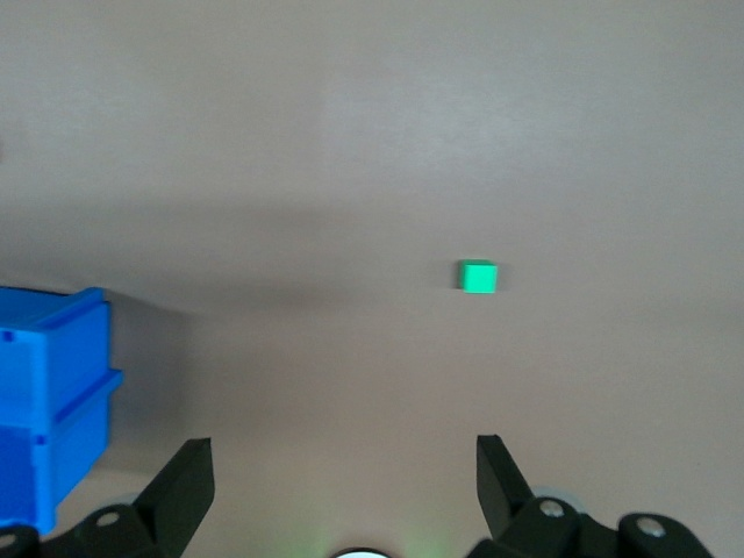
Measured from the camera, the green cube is 55.1 cm away.
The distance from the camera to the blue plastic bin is 49.4 cm.
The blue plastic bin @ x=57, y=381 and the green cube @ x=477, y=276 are 49.5 cm apart.
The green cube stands 2.7 cm high.
